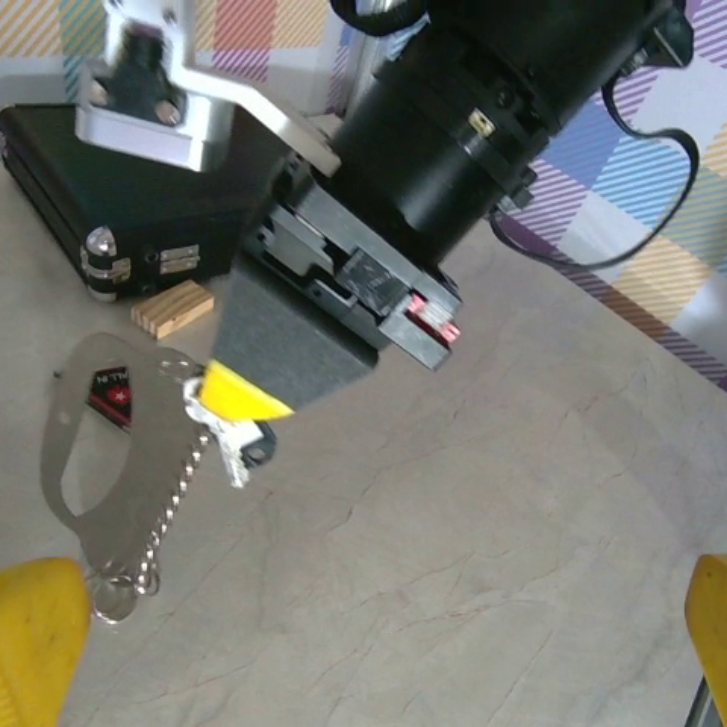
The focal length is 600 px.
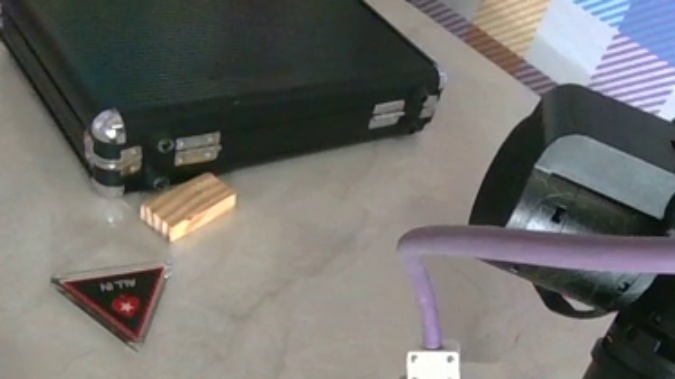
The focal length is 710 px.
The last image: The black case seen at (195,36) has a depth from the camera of 51.9 centimetres.
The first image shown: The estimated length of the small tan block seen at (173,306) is 6.2 centimetres.
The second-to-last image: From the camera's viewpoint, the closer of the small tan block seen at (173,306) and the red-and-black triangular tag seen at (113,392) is the red-and-black triangular tag.
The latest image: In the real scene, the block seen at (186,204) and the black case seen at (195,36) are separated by 13.6 centimetres, point to point.
